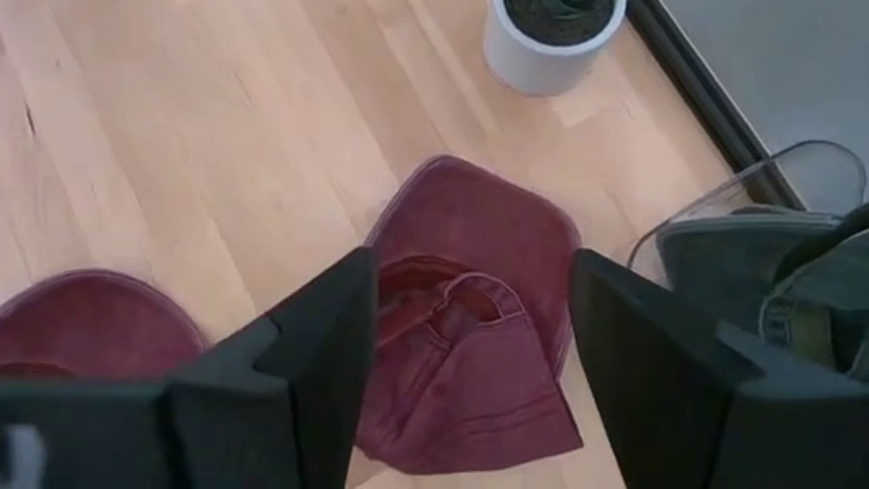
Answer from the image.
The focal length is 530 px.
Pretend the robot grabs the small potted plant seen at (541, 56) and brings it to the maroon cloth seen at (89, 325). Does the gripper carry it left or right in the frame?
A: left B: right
A
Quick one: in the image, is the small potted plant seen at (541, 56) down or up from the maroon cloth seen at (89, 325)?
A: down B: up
B
